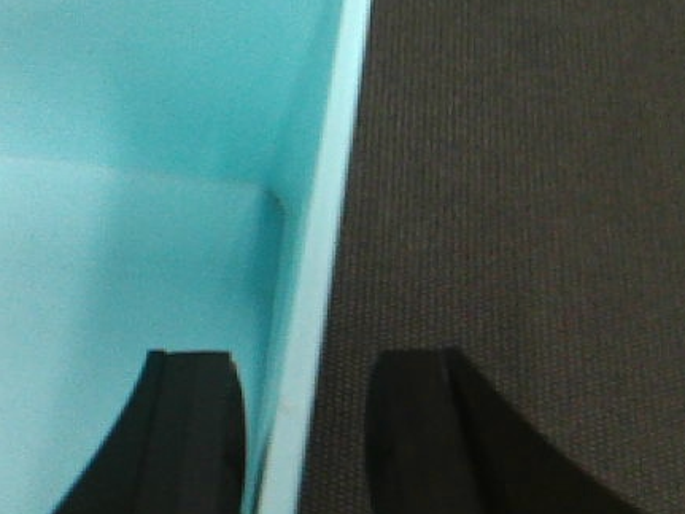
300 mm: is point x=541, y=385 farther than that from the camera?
No
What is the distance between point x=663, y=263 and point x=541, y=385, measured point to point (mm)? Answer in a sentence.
That's roughly 54 mm.
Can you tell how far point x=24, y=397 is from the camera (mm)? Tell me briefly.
Roughly 203 mm from the viewpoint.
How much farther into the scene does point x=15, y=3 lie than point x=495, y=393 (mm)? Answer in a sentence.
Depth difference is 71 mm.
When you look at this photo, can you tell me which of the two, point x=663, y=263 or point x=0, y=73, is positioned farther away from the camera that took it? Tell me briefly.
Looks like point x=663, y=263.
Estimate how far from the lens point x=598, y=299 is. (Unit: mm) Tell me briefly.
About 236 mm from the camera.
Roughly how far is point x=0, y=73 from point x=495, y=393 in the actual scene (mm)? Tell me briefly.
Around 151 mm, point to point.
